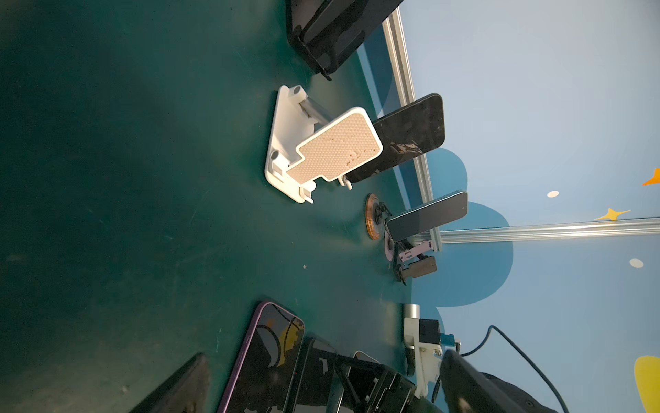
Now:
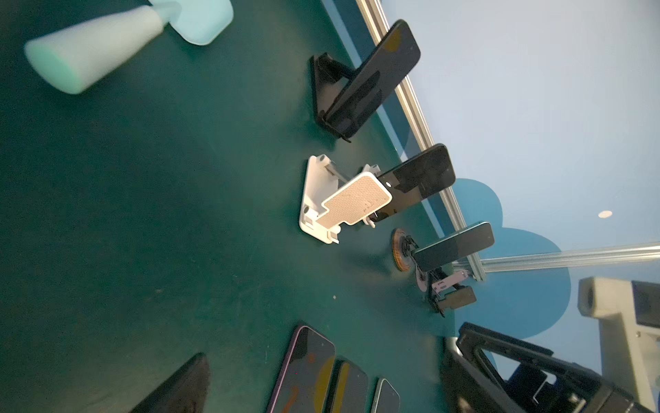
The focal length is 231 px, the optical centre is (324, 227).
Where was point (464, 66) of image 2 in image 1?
[460, 13]
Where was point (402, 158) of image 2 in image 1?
[380, 118]
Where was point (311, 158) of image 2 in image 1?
[283, 89]
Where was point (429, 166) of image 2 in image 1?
[419, 120]
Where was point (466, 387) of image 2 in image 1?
on the gripper
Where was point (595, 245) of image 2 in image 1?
[537, 222]
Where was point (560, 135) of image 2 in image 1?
[534, 110]
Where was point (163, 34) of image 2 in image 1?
out of view
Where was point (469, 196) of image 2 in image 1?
[440, 166]
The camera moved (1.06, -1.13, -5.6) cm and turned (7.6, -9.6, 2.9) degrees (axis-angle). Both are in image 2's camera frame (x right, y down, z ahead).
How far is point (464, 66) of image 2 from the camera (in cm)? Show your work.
Match in image 1: (460, 13)
Lens distortion: small, but non-square pixels can throw off triangulation
Depth ≈ 47.2 cm
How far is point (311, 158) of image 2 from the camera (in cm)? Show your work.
Match in image 1: (283, 89)
Lens distortion: small, but non-square pixels can throw off triangulation
Depth ≈ 31.8 cm
